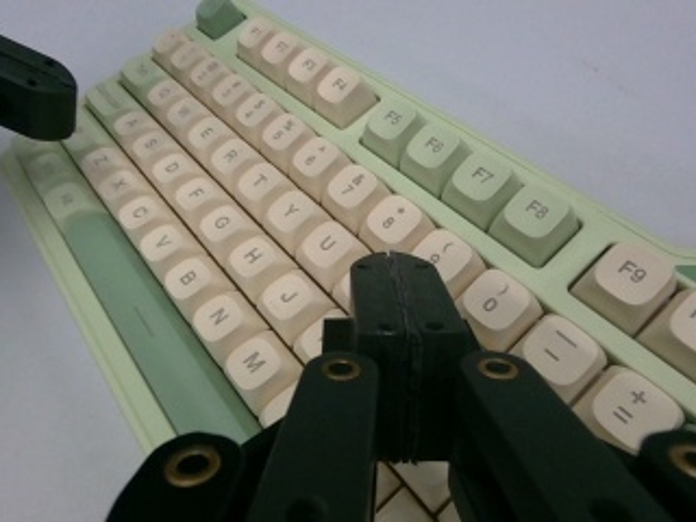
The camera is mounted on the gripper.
| range to point 205,366 | 13.3 centimeters |
| point 566,340 vs point 366,44 closest | point 566,340 |
| camera-to-point 229,103 distance | 18.5 centimeters |
| sensor-to-point 31,25 distance | 32.7 centimeters |
| depth to point 185,81 | 20.6 centimeters |
